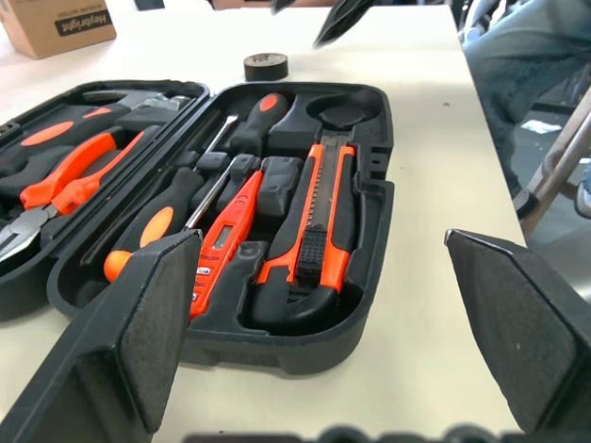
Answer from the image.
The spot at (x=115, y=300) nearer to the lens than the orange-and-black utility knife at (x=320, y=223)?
yes
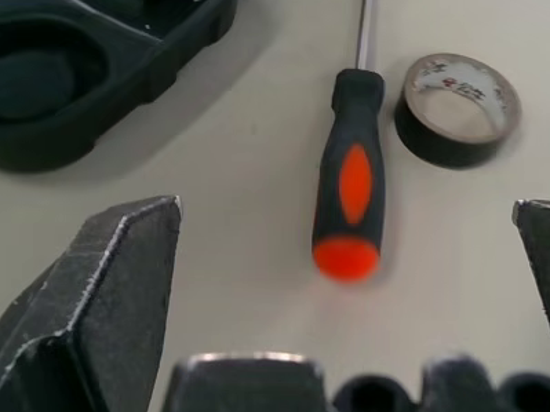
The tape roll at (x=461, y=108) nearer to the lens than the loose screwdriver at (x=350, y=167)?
no
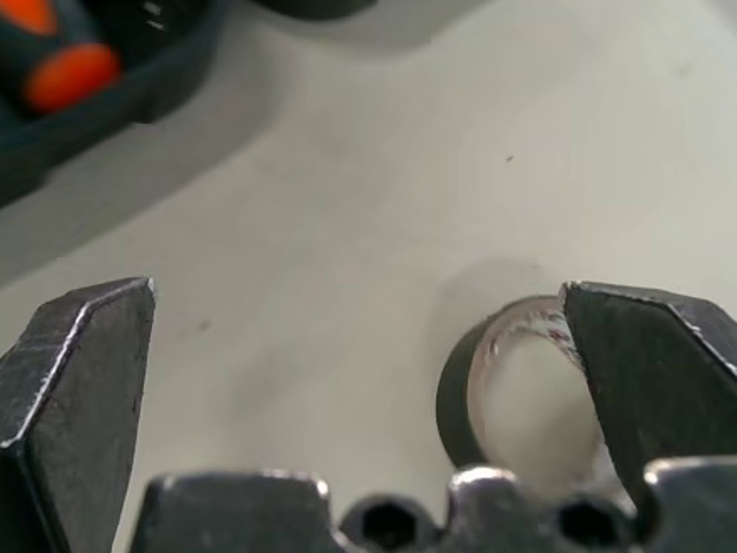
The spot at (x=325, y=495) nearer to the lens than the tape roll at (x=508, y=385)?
yes
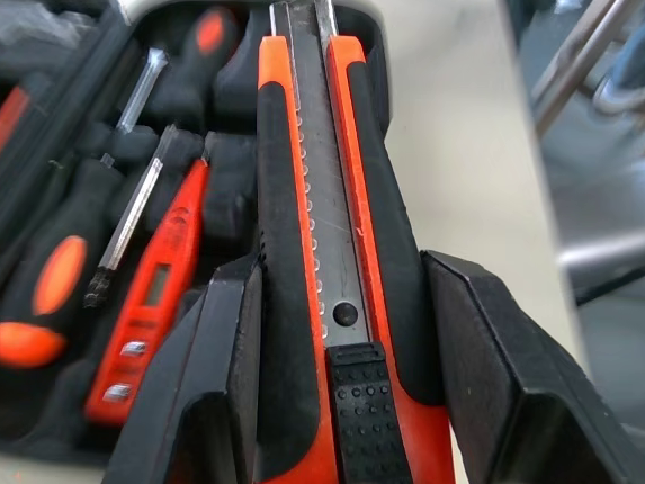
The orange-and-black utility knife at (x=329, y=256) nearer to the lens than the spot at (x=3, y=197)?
yes
